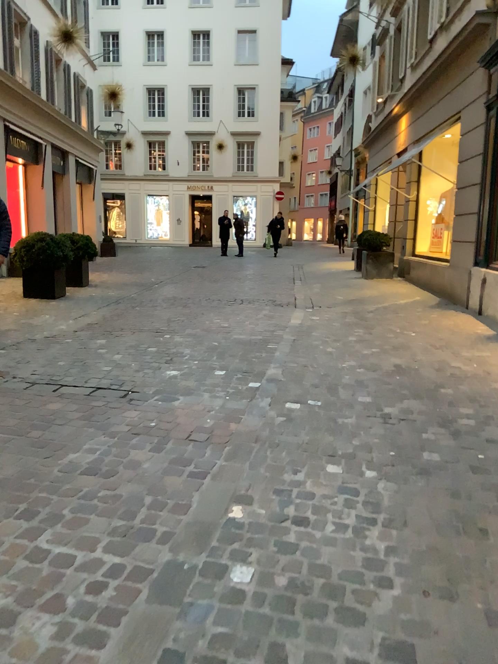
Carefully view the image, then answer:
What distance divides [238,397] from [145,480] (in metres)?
1.31

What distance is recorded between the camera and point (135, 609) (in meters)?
1.75

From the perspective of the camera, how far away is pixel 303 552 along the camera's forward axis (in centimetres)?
208

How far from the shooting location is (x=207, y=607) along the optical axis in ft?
5.84

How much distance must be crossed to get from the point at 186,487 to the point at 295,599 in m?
0.85

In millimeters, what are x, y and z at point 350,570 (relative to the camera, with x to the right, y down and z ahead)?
(369, 889, 1985)

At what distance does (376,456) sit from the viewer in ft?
9.64

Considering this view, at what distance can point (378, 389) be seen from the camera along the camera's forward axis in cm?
411

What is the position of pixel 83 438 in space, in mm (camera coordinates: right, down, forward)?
(-909, 626, 3027)

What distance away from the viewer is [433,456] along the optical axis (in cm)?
294

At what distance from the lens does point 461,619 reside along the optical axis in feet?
5.78

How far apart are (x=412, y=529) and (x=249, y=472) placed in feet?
2.69

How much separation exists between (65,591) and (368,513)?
1.25 meters

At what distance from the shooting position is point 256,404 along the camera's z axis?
12.1 feet

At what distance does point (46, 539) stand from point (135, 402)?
1.53 meters

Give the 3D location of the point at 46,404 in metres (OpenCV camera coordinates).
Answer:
(-1.29, 0.51, 3.53)

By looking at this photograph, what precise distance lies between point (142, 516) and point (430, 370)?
10.1 feet

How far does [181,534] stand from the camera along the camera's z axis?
7.13 ft
